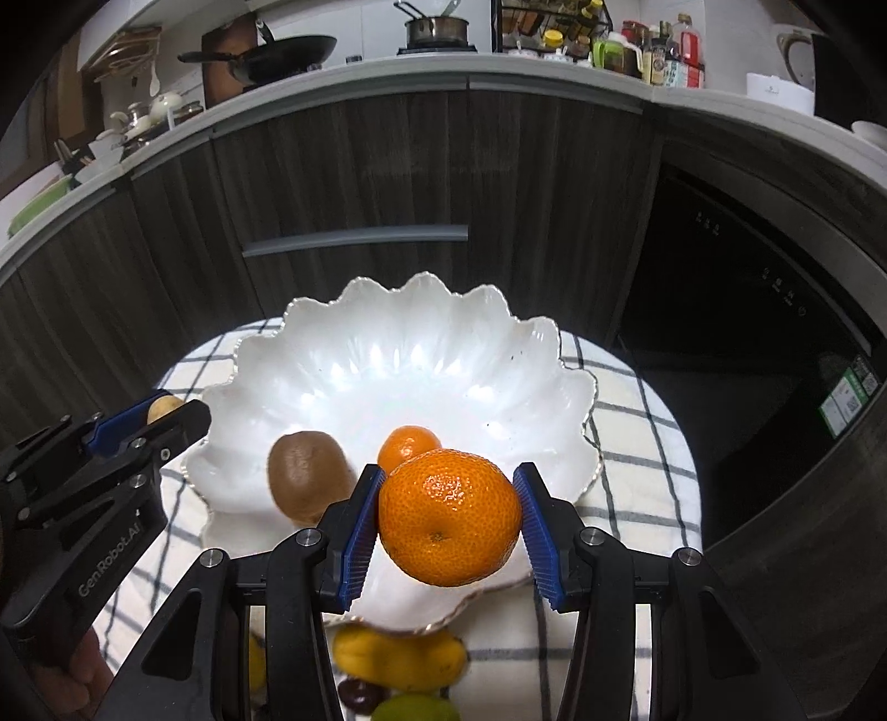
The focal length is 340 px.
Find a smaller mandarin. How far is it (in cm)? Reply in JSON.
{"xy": [407, 446], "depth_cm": 20.8}
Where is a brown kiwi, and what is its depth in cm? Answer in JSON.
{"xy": [302, 473], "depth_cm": 19.2}
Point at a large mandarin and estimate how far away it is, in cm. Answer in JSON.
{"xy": [450, 518], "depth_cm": 9.1}
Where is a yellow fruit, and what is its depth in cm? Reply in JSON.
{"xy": [399, 656], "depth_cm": 13.5}
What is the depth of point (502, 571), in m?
0.149
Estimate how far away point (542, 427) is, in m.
0.238
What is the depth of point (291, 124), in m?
0.508
